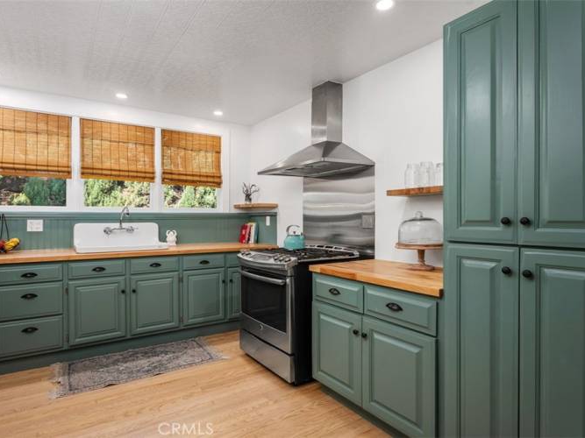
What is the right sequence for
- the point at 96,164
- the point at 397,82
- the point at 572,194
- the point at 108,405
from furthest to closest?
the point at 96,164 → the point at 397,82 → the point at 108,405 → the point at 572,194

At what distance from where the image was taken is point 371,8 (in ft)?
6.97

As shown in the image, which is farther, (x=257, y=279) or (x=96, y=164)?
(x=96, y=164)

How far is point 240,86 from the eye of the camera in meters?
3.34

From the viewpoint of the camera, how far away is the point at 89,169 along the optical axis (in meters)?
3.65

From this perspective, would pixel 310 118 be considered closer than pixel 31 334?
No

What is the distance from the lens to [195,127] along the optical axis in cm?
436

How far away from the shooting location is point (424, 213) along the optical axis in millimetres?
2620

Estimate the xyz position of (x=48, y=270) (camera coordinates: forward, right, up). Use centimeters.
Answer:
(291, -205, -43)

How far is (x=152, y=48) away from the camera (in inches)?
101

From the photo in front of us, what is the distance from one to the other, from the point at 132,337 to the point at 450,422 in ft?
9.15

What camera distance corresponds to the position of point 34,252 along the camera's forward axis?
313 centimetres

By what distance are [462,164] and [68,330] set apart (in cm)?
326

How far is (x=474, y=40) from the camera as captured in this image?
1657 millimetres

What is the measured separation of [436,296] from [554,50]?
1135 mm

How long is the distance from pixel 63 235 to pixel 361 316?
3.05m

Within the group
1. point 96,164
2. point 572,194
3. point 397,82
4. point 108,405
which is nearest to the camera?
point 572,194

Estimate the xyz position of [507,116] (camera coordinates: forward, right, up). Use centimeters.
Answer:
(153, 90, 43)

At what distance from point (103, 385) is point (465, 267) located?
2.64 meters

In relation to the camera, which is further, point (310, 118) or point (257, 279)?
point (310, 118)

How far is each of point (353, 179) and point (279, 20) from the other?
4.80 ft

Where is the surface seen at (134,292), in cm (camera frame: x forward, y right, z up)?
(330, -149, -69)

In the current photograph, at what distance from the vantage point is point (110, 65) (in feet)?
9.27
